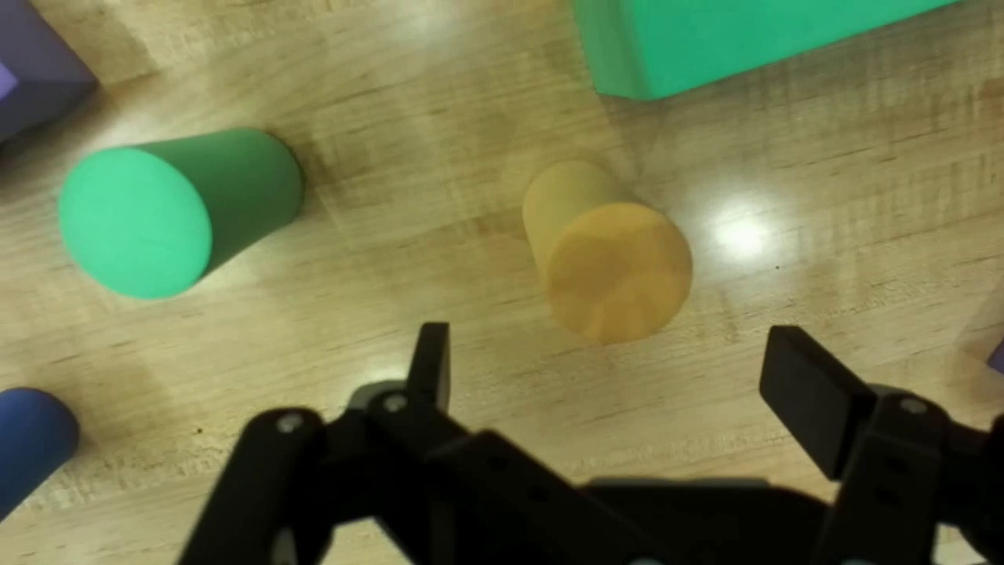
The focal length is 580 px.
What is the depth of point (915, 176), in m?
0.215
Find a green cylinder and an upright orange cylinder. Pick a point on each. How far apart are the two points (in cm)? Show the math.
Green cylinder: pixel (134, 224), depth: about 14.2 cm
Upright orange cylinder: pixel (620, 270), depth: about 14.1 cm
Gap across the image: about 12.0 cm
Depth gap = 14.2 - 14.1 = 0.1 cm
Total distance = sqrt(gap across the image^2 + depth gap^2) = sqrt(12.0^2 + 0.1^2) = 12.0 cm
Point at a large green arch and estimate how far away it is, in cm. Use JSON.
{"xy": [745, 39], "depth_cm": 13.0}
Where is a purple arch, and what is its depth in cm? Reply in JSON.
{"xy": [35, 87], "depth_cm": 17.5}
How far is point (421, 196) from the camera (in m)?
0.216
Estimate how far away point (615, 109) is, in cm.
20.6
